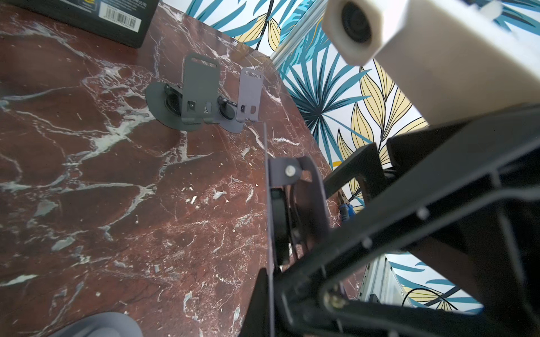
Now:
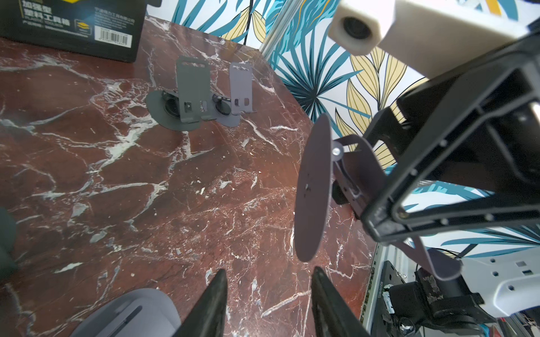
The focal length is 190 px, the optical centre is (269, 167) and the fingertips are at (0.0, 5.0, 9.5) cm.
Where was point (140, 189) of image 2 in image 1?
[123, 191]
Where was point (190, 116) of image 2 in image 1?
[192, 116]
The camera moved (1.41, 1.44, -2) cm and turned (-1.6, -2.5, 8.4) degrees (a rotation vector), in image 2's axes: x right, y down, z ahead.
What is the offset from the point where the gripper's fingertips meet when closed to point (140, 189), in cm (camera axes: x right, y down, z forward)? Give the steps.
Same point in image 1: (123, 191)
Lens distortion: small
Without the rotation = (123, 191) rotated by (1.6, 2.5, -8.4) degrees = (141, 205)
Parallax in y = 205 - 189 = 16 px
Pixels from centre = 205 - 167 = 38 px
Depth = (focal length * move down - pixels from centre * move ahead) / parallax = (190 * 1.44 - 38 * (-2)) / 16 = (273.6 - (-76)) / 16 = 349.6 / 16 = 21.9 cm
Right of the camera = (x - centre x) * depth / focal length = (140 - 269) * 21.9 / 190 = -14.9 cm
Down from the camera = (y - centre y) * depth / focal length = (189 - 167) * 21.9 / 190 = 2.5 cm
From the fingertips = (right, down, depth) - fingertips = (-14.9, 2.5, 21.9) - (0.0, 5.0, 9.5) = (-14.9, -2.5, 12.4) cm
If I closed now, would that point be between the fingertips? no
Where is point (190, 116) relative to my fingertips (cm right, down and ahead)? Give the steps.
Same point in image 1: (192, 116)
Lens distortion: small
Without the rotation = (192, 116) rotated by (1.6, 2.5, -8.4) degrees = (194, 122)
Parallax in y = 122 - 116 = 6 px, too small to triangulate
Estimated depth: about 28.8 cm
Right of the camera: about -11.9 cm
Down from the camera: about -7.3 cm
From the fingertips = (right, down, depth) - fingertips = (-11.9, -7.3, 28.8) - (0.0, 5.0, 9.5) = (-11.9, -12.3, 19.3) cm
If I closed now, would that point be between the fingertips? no
